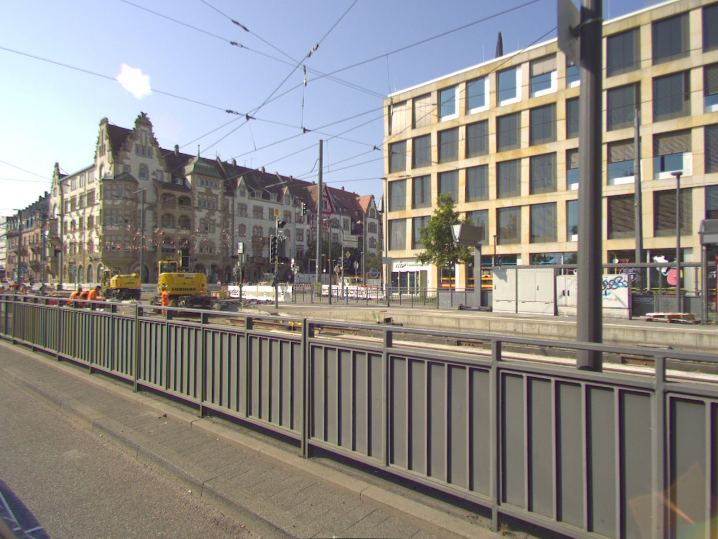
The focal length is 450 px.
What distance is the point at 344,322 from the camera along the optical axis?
17490 millimetres

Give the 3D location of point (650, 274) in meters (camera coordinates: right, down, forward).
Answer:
(19.38, 0.33, 30.12)

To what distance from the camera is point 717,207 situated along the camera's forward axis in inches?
1098

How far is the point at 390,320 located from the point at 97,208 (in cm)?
6507

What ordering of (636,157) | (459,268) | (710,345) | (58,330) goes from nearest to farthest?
(58,330), (710,345), (636,157), (459,268)

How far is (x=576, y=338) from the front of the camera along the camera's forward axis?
1196 cm

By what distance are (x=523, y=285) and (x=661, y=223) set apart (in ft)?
61.0

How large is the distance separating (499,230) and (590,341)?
26.4m

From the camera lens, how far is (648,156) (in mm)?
30002

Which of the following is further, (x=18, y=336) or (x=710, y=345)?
(x=710, y=345)

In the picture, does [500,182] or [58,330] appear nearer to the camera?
[58,330]

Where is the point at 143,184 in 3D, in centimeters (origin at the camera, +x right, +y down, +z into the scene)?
(-3180, -1223, 6558)

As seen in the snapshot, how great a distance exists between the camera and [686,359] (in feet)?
31.7

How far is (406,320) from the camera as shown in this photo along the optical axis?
51.0 ft

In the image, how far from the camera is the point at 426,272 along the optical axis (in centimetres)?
3486

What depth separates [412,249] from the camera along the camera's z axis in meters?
42.5

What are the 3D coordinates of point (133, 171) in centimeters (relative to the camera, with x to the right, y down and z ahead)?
(-3275, -1383, 6447)

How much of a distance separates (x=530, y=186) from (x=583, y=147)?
35944mm

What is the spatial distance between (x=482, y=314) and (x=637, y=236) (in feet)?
49.0

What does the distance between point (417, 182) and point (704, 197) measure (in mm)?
21691

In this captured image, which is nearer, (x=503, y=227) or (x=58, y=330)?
(x=58, y=330)

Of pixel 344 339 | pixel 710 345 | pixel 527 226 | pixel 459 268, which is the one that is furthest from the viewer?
pixel 459 268

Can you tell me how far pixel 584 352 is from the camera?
970 centimetres
